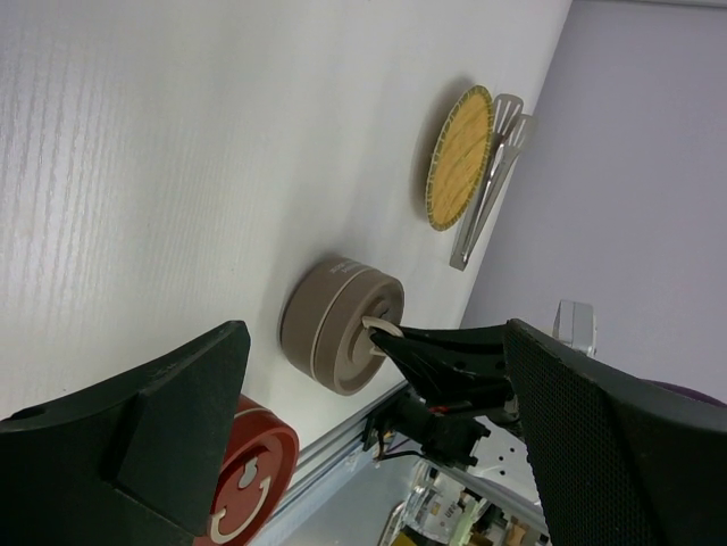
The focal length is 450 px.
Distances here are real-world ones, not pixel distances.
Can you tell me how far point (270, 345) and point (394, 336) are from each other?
0.11m

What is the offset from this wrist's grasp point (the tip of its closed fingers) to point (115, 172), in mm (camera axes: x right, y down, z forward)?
(-125, -69, 66)

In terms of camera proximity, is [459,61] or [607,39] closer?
[459,61]

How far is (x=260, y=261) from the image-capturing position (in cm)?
33.1

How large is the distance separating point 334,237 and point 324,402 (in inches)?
8.50

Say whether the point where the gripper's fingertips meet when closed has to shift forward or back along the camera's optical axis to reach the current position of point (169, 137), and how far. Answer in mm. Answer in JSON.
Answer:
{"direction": "forward", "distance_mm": 84}

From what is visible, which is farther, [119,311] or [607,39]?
[607,39]

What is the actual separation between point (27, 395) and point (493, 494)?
971mm

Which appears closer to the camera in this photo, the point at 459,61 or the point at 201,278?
the point at 201,278

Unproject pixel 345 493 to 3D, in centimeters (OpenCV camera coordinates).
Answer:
(-3.7, 34.4, 69.2)

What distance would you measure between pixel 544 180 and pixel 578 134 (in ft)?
0.33

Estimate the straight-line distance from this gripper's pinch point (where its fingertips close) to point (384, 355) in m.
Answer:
0.28

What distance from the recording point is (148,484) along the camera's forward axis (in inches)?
3.39

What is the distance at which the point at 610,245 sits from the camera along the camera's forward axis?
2.716 feet

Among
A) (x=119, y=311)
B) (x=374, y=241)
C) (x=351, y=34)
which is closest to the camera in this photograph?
(x=119, y=311)

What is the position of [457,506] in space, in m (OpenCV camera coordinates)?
(0.221, 0.584, 1.105)

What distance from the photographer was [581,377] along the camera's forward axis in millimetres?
93

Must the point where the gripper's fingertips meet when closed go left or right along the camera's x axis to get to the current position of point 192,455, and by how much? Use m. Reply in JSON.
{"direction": "left", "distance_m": 0.043}

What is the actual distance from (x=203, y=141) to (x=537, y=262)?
783mm

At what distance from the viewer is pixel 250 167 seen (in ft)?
0.95

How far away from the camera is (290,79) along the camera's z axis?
0.948ft

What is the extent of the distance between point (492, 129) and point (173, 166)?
46.7 cm

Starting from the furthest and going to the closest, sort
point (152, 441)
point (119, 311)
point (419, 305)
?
point (419, 305) → point (119, 311) → point (152, 441)

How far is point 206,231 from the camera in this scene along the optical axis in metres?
0.28

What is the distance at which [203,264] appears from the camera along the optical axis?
0.28 meters

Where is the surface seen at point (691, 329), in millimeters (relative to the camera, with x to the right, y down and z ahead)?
(569, 98, 776)

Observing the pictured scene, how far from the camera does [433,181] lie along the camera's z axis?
1.658ft
